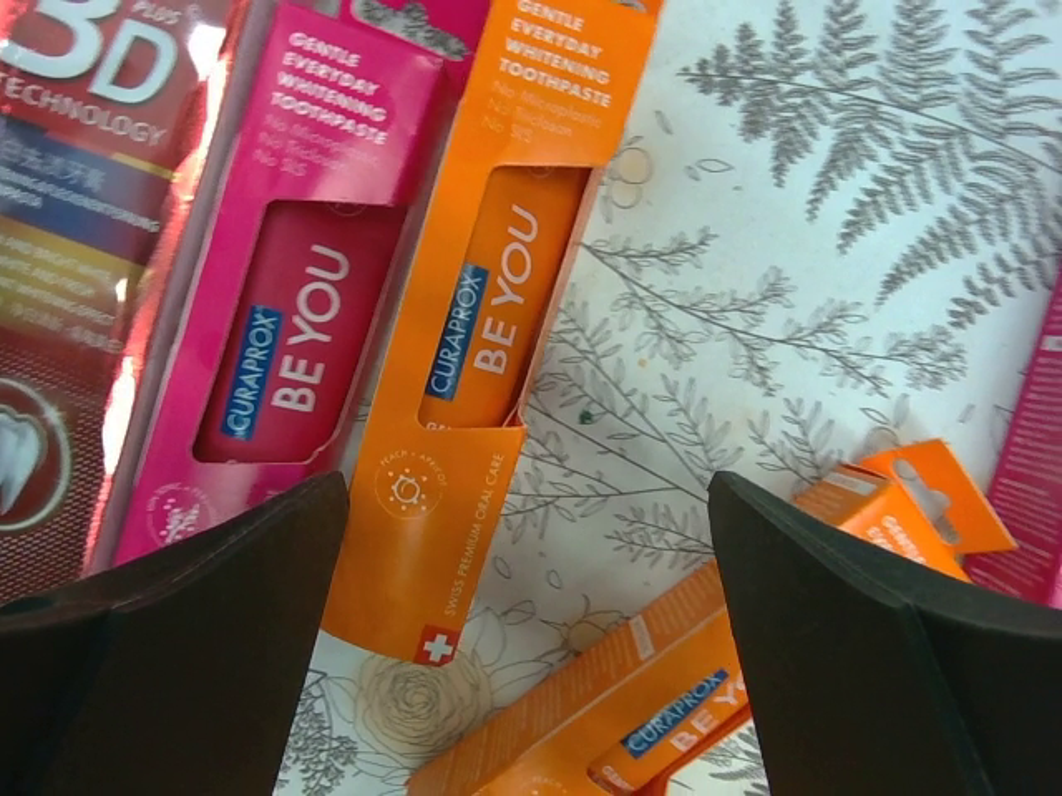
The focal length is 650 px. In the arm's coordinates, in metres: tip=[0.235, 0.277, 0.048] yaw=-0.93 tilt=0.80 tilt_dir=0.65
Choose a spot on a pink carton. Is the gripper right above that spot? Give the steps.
Pink carton: at (316, 216)
Spot straight below the gripper: (528, 463)
Error right in the picture ≈ -0.049 m
Error up in the picture ≈ 0.063 m
Picture right, in the arm's axes = (cos(yaw), sin(yaw)) = (cos(-0.93), sin(-0.93)) = (0.598, -0.802)
Picture up, in the arm's axes = (-sin(yaw), cos(yaw)) = (0.802, 0.598)
Move = error right · picture right + error up · picture up = -0.049 · (0.598, -0.802) + 0.063 · (0.802, 0.598) = (0.021, 0.077) m
New position = tip + move = (0.235, 0.277) + (0.021, 0.077) = (0.256, 0.354) m
Length of the move = √(0.021² + 0.077²) = 0.080 m
Lined up (within 0.02 m)? 0.080 ≥ 0.02, so no
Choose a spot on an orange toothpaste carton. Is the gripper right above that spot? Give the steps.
Orange toothpaste carton: at (865, 498)
Spot straight below the gripper: (528, 463)
Error right in the picture ≈ 0.082 m
Error up in the picture ≈ -0.004 m
Picture right, in the arm's axes = (cos(yaw), sin(yaw)) = (cos(-0.93), sin(-0.93)) = (0.598, -0.802)
Picture up, in the arm's axes = (-sin(yaw), cos(yaw)) = (0.802, 0.598)
Move = error right · picture right + error up · picture up = 0.082 · (0.598, -0.802) + (-0.004) · (0.802, 0.598) = (0.046, -0.068) m
New position = tip + move = (0.235, 0.277) + (0.046, -0.068) = (0.281, 0.209) m
Length of the move = √(0.046² + (-0.068)²) = 0.082 m
Lined up (within 0.02 m)? 0.082 ≥ 0.02, so no
